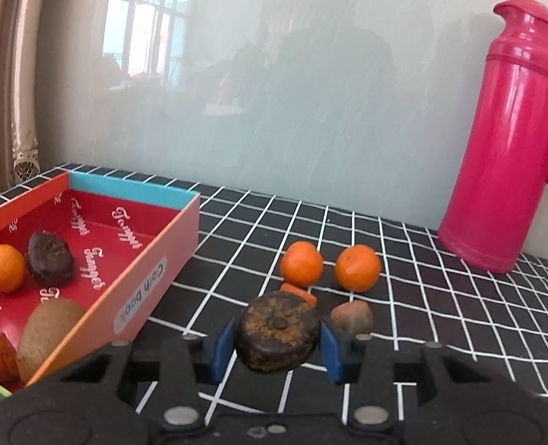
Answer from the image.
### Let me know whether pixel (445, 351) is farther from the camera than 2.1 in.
yes

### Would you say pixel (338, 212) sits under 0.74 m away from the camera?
yes

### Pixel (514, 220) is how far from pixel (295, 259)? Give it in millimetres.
307

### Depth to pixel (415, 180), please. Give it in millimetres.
461

